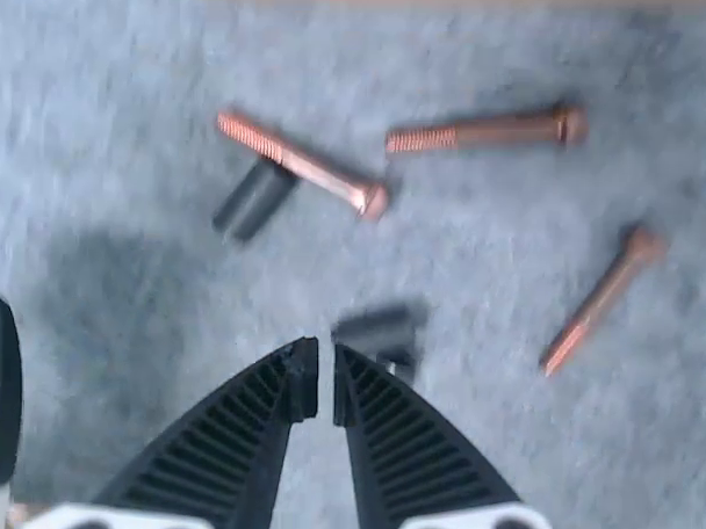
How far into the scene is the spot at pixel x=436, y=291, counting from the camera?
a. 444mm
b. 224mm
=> b
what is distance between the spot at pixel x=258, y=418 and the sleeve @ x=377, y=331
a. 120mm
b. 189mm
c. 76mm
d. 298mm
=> a
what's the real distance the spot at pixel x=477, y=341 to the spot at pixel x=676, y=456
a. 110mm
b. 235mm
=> a
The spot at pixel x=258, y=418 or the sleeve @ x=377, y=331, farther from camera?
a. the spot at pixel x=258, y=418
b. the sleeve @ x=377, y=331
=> b
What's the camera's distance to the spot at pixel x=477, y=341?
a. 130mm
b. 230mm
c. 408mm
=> b
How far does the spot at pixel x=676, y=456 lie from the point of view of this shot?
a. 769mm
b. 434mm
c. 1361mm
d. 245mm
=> d
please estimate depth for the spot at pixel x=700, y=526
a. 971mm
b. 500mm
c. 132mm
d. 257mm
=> d
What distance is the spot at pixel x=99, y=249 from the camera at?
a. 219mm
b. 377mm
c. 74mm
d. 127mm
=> a
